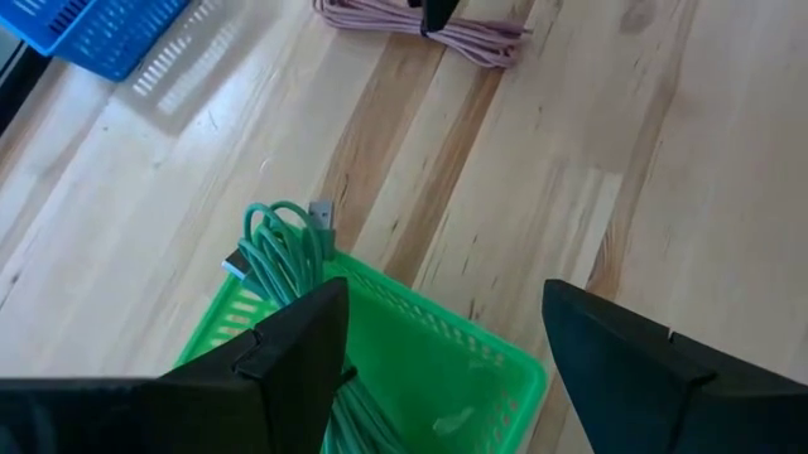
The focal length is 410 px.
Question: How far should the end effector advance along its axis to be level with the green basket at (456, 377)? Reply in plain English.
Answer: The green basket at (456, 377) is 7.9 cm ahead.

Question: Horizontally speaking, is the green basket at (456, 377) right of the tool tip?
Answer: Yes.

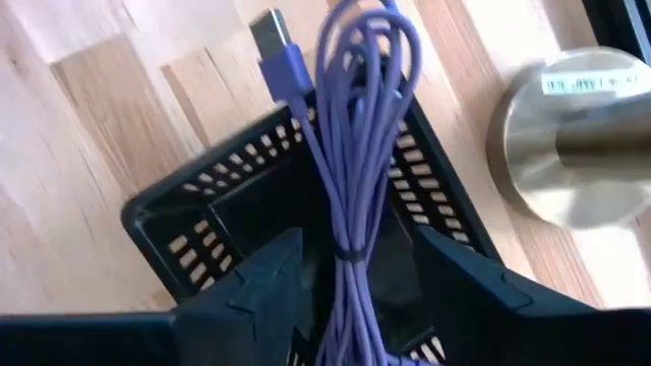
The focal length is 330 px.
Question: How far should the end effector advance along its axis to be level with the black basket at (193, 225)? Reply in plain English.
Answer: The black basket at (193, 225) is 3.2 cm ahead.

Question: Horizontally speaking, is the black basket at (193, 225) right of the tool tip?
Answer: No.

